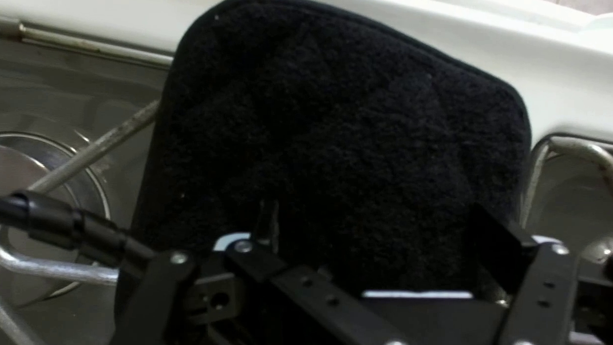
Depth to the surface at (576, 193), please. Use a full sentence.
In camera coordinates, the surface at (576, 193) has a depth of 22.7 centimetres.

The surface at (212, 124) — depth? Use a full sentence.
The surface at (212, 124) has a depth from the camera of 14.5 centimetres.

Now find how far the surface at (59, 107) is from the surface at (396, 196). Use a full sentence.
Measured in 3D, the distance from the surface at (396, 196) to the surface at (59, 107) is 18.4 centimetres.

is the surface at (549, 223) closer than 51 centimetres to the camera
Yes

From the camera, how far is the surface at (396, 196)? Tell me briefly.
The depth at the surface at (396, 196) is 14.9 centimetres.

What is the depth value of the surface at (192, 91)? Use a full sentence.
From where the picture was taken, the surface at (192, 91) is about 14.3 centimetres away.

